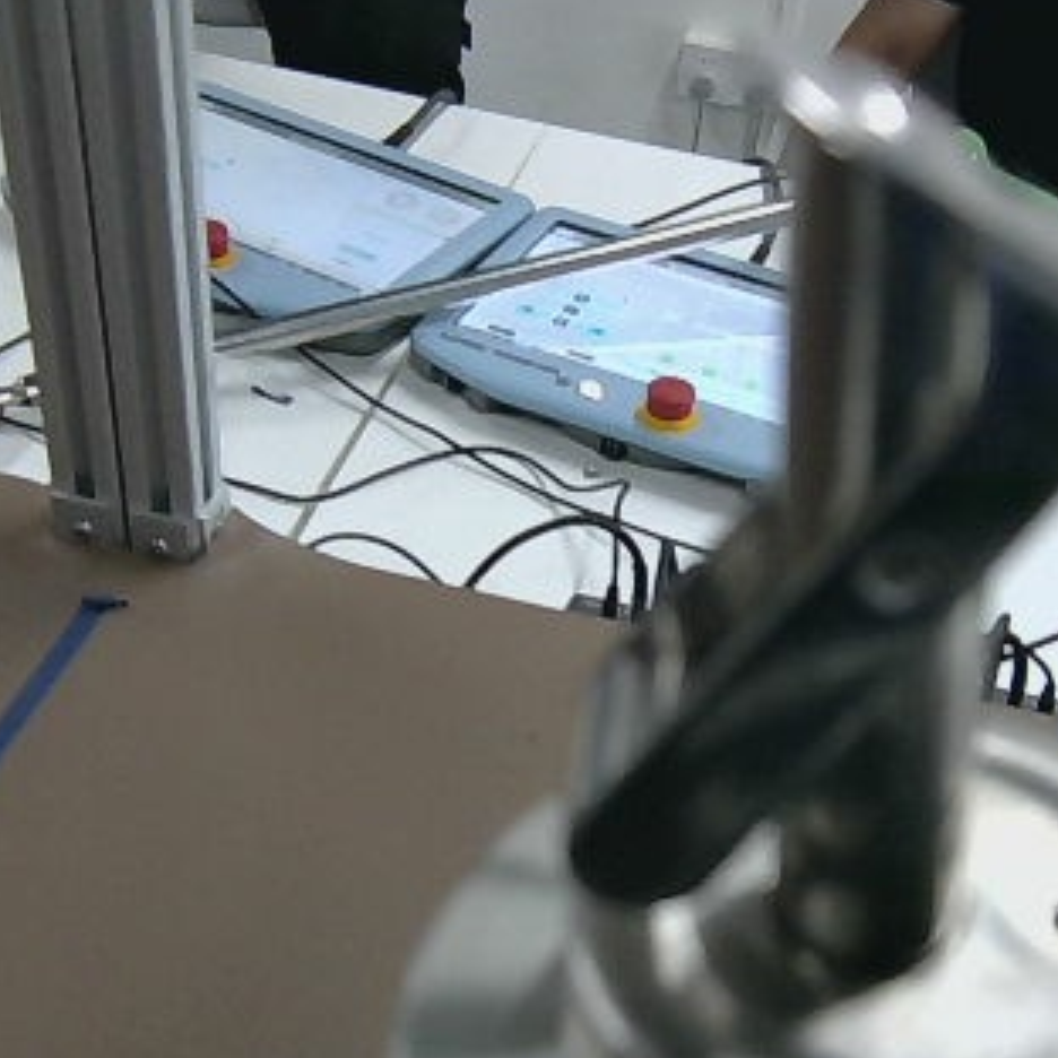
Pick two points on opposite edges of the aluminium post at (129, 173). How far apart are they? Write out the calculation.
Actual size ≈ 6.5 cm
Opposite edges: (11, 182), (194, 169)
Size in the image = sqrt((194 - 11)^2 + (182 - 169)^2) = 183 px
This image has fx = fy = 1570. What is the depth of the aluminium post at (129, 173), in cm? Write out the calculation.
Distance from the camera = focal length * actual size / size in the image = 1570 * 6.5 / 183 = 55.8 cm
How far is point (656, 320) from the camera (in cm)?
100.7
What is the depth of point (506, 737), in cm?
61.3
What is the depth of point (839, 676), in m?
0.140
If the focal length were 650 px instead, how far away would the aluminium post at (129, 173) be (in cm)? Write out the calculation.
Distance from the camera = focal length * actual size / size in the image = 650 * 6.5 / 183 = 23.1 cm
